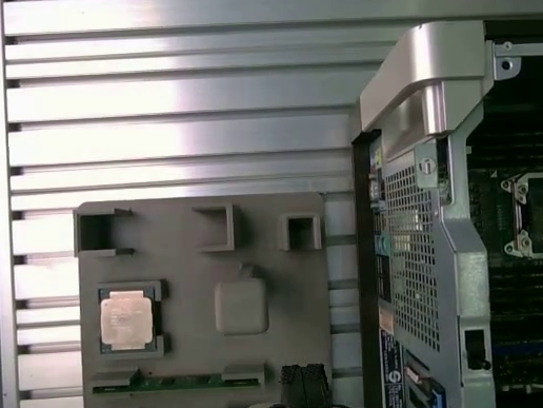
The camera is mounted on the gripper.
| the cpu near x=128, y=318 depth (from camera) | 13.7 inches |
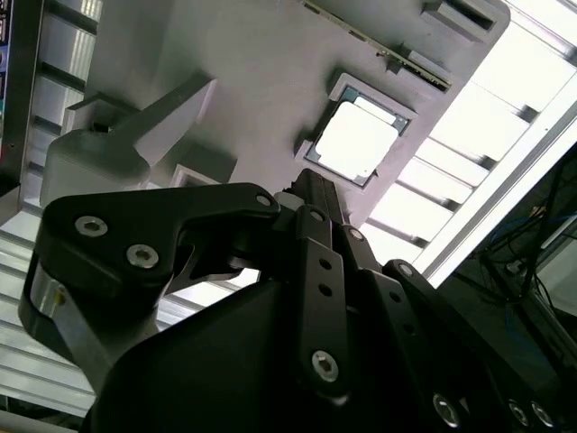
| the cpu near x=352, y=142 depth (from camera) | 9.1 inches |
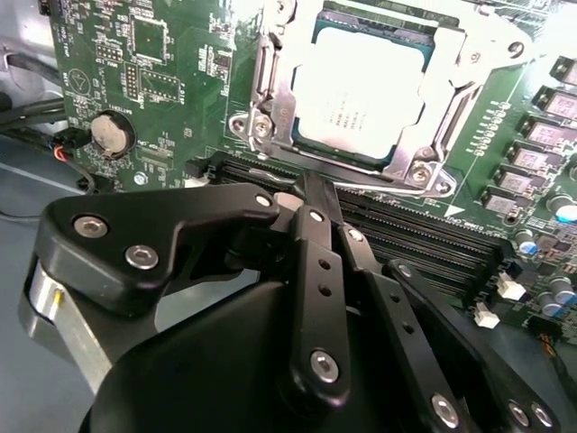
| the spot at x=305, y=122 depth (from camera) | 5.8 inches |
